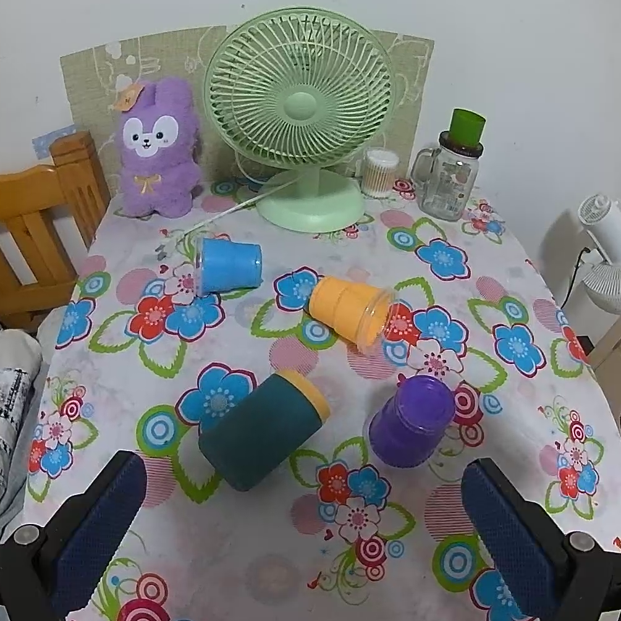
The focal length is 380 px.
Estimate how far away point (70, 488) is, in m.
0.311
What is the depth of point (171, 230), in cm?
54.0
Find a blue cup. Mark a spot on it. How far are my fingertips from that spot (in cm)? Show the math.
Where the fingertips would meet: at (300, 443), depth ≈ 13.1 cm
Blue cup: at (230, 266), depth ≈ 42.9 cm
Forward = object depth - fingertip depth = 42.9 - 13.1 = 29.8 cm
Right of the fingertips ≈ -8.1 cm
Down from the fingertips ≈ -12.6 cm
Total distance = √(forward² + right² + down²) = √(29.8² + (-8.1)² + (-12.6)²) = 33.4 cm
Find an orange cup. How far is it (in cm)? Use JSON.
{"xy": [351, 311], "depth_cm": 38.2}
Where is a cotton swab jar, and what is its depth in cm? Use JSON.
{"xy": [379, 172], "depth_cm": 56.8}
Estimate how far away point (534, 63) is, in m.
0.450
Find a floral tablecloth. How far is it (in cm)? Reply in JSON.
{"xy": [249, 582], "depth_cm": 27.7}
